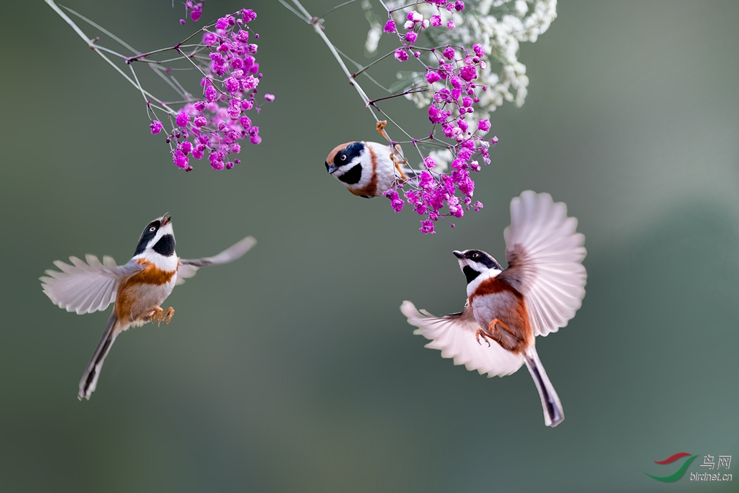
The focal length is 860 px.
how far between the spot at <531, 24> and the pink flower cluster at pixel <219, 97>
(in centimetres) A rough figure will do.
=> Around 22 cm, point to point.
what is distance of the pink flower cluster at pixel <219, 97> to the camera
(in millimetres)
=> The depth is 439 mm.
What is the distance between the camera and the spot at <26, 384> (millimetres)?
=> Approximately 510 mm.
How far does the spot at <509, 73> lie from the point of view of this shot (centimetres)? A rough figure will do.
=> Close to 55 cm.
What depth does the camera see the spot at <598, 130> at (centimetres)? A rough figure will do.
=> 62 cm or so.
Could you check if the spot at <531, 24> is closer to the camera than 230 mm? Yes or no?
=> no
